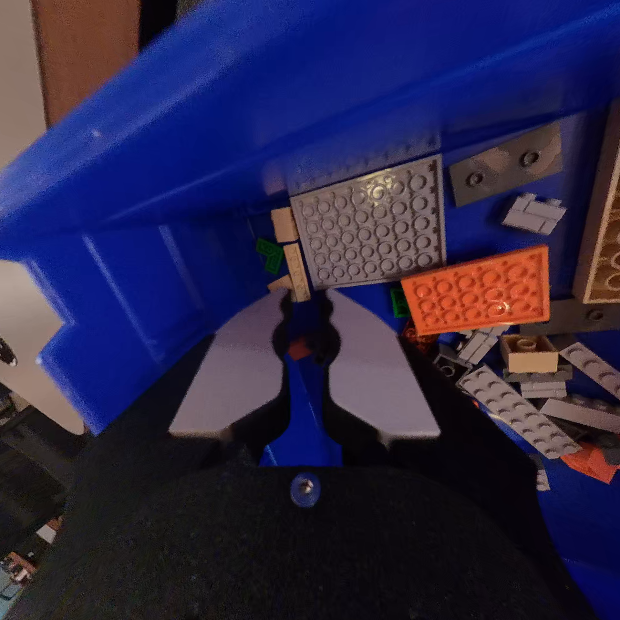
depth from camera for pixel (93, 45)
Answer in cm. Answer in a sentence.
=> From the look of it, pixel (93, 45) is 9 cm from the camera.
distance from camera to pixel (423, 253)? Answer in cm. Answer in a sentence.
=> Pixel (423, 253) appears at a camera distance of 11 cm.
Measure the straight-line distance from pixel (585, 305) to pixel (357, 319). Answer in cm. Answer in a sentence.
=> The distance of pixel (585, 305) from pixel (357, 319) is about 9 cm.
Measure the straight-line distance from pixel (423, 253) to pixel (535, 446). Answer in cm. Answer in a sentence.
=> As the crow flies, pixel (423, 253) to pixel (535, 446) is 11 cm.
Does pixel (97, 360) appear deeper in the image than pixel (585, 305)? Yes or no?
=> No
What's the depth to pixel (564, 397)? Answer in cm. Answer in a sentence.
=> Relative to the camera, pixel (564, 397) sits at a depth of 12 cm.
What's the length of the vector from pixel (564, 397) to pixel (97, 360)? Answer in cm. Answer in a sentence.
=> The segment joining pixel (564, 397) and pixel (97, 360) has a length of 19 cm.
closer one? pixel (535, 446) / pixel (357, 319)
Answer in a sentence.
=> When pixel (535, 446) and pixel (357, 319) are compared by distance to the camera, the closer is pixel (357, 319).
